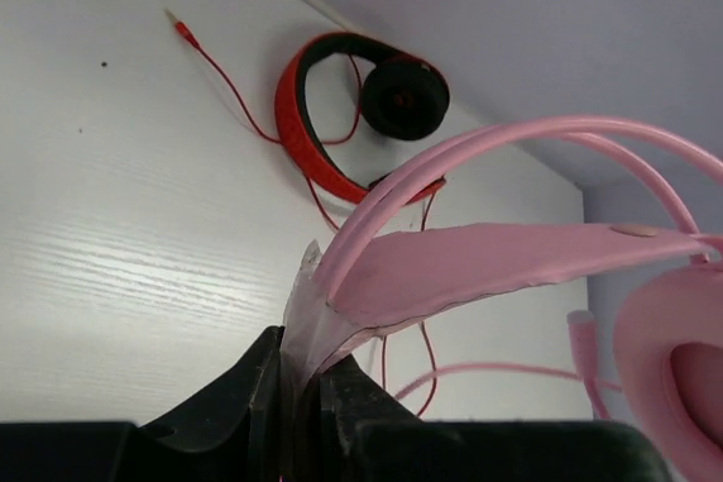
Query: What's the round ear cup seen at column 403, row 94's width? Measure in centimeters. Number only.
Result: 8.6
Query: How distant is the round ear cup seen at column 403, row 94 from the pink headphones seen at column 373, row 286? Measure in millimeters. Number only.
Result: 424
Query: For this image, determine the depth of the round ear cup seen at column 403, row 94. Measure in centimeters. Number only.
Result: 49.9
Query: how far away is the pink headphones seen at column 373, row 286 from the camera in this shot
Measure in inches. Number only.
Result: 5.0
